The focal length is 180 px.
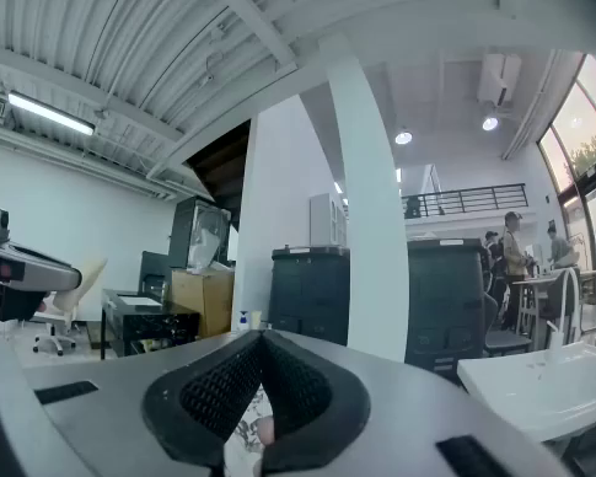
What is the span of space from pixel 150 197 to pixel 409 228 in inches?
259.94

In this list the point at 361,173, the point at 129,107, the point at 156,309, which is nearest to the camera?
the point at 361,173

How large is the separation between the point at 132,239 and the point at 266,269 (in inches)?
125.51

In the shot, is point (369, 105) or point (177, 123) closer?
point (369, 105)

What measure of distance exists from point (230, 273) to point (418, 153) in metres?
5.665

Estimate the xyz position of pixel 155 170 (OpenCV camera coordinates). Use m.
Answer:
(-2.229, -1.128, 2.325)

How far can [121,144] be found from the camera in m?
1.928

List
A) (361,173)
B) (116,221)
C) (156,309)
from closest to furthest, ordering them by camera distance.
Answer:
(361,173) < (156,309) < (116,221)

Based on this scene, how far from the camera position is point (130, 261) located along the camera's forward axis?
8.753 feet

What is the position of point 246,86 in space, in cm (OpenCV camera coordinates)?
(-43.0, -145.8, 143.9)

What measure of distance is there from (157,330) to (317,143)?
140.06 inches

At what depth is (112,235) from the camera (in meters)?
2.395

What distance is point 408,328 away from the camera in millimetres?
849

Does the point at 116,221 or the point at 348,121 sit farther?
the point at 116,221

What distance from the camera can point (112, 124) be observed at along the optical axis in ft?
5.100

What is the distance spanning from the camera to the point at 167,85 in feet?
4.392

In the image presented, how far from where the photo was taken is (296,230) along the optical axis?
208.0cm

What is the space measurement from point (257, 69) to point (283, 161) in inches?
37.90

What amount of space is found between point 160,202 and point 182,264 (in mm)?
2597

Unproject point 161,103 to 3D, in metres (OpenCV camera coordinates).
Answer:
(-1.528, -1.633, 1.535)

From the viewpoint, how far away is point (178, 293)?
49.70 inches

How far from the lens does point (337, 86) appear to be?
0.932m

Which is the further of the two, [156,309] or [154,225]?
[154,225]
